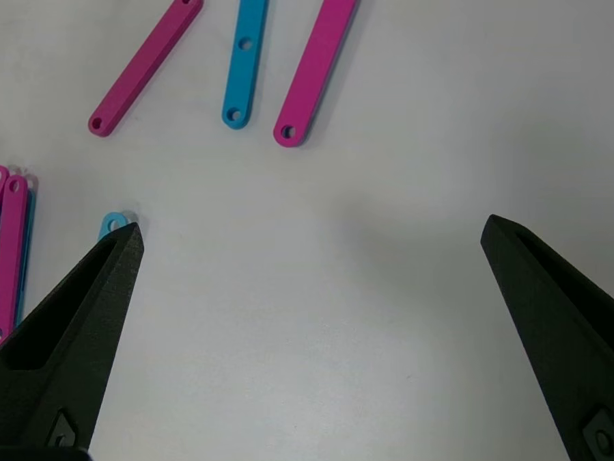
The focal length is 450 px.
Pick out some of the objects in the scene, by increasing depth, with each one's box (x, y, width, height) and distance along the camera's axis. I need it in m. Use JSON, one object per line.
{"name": "magenta plastic strip", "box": [273, 0, 84, 147], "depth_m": 0.281}
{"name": "blue plastic strip", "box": [222, 0, 46, 129], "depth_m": 0.301}
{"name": "magenta plastic strip", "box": [88, 0, 116, 137], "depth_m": 0.324}

